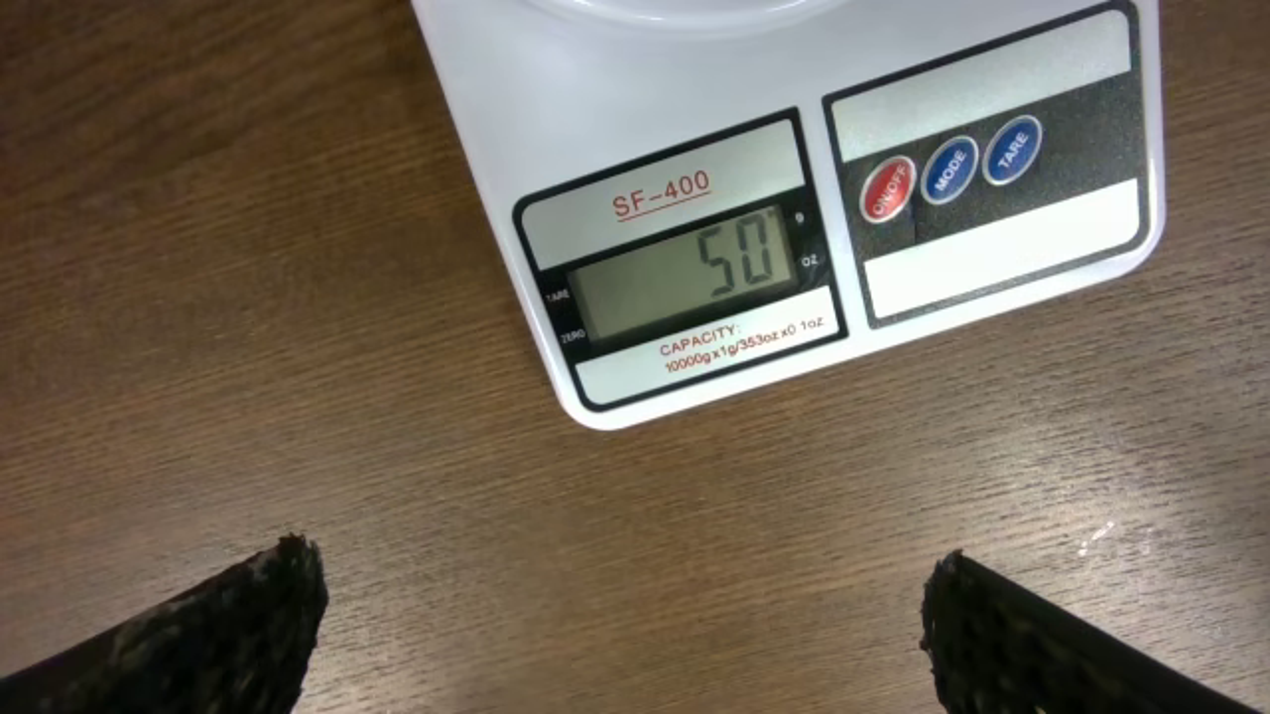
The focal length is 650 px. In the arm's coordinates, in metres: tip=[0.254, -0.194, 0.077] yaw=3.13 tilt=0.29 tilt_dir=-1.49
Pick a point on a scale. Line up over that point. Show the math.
Scale: pixel (796, 219)
Where the gripper would land: (641, 426)
Gap right in the image ≈ 0.036 m
Gap up in the image ≈ 0.057 m
Image right, in the arm's axes = (cos(yaw), sin(yaw)) = (cos(3.13), sin(3.13)) = (-1.000, 0.012)
Image up, in the arm's axes = (-sin(yaw), cos(yaw)) = (-0.012, -1.000)
Move = gap right × image right + gap up × image up = 0.036 × (-1.000, 0.012) + 0.057 × (-0.012, -1.000) = (-0.037, -0.057) m
Goal = tip + move = (0.254, -0.194) + (-0.037, -0.057) = (0.217, -0.251) m
Length of the move = √((-0.037)² + (-0.057)²) = 0.068 m
Already lined up (within 0.02 m)? 0.068 ≥ 0.02, so no
